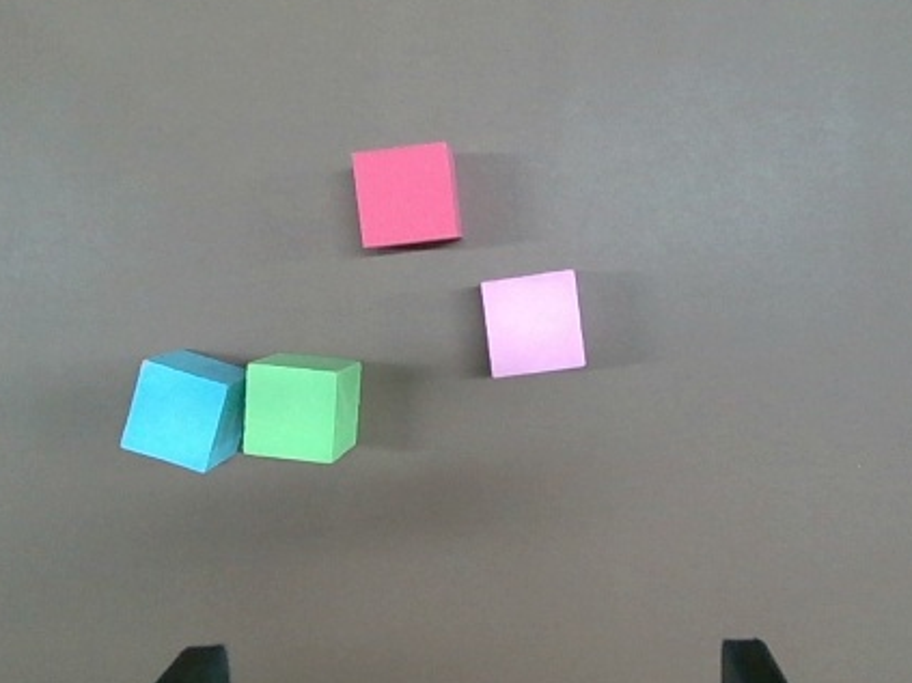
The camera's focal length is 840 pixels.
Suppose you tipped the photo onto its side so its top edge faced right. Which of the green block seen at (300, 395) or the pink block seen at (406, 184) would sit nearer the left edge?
the green block
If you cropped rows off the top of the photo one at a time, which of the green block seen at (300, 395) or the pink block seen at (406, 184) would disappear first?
the pink block
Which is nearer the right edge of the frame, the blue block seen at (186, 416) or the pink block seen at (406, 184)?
the pink block
